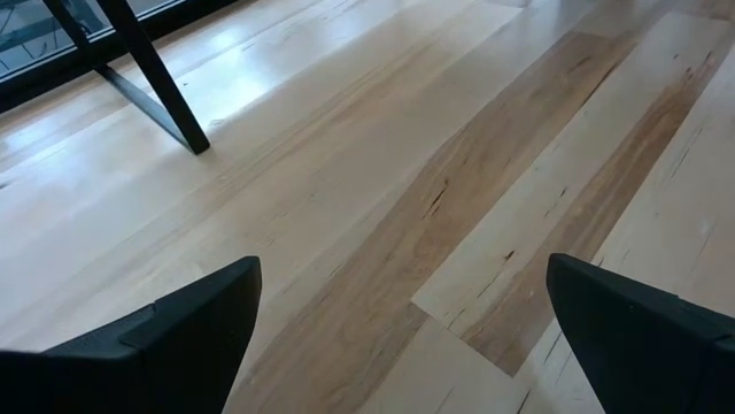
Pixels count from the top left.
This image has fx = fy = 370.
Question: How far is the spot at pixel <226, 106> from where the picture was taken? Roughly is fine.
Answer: approximately 10 inches

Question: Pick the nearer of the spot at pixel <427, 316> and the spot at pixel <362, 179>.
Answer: the spot at pixel <427, 316>

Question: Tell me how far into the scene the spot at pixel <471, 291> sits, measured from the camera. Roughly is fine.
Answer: approximately 6 inches

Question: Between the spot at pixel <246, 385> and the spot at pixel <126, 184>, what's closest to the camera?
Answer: the spot at pixel <246, 385>

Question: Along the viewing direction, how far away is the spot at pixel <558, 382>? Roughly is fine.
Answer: approximately 5 inches

